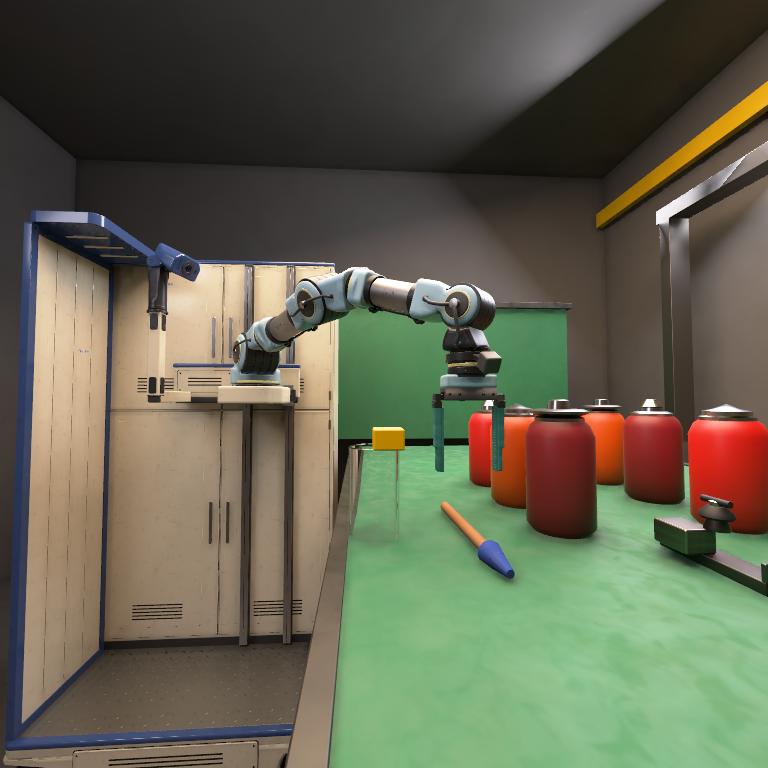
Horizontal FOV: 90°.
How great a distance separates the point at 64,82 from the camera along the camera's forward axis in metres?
1.95

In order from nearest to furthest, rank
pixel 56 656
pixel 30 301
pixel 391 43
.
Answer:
pixel 30 301 < pixel 56 656 < pixel 391 43

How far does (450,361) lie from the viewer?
0.59m

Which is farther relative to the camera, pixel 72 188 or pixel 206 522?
pixel 72 188

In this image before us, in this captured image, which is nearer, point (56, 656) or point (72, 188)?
point (56, 656)

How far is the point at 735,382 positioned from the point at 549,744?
2.25 m

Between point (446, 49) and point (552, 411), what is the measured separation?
6.545 ft

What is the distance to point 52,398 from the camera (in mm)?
1031

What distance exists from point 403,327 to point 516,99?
1401mm

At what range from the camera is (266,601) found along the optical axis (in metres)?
1.28

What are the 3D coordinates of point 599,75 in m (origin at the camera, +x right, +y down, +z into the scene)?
(1.080, -1.546, 1.910)

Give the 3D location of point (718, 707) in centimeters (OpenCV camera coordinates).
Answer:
(22.0, 21.2, 25.0)

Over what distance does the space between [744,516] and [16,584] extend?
4.932 feet

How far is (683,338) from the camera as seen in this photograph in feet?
5.95

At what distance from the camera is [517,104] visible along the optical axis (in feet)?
6.88

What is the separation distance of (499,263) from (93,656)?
2887 millimetres

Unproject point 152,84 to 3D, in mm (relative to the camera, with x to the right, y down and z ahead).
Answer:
(-1192, -1542, 1963)

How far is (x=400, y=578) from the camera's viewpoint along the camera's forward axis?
43.0 centimetres

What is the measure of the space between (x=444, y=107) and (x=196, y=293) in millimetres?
1770

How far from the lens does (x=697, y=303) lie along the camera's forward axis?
201.7 centimetres

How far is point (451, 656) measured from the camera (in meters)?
0.30

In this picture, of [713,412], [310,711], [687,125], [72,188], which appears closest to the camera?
[310,711]

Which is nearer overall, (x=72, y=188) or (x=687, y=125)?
(x=687, y=125)
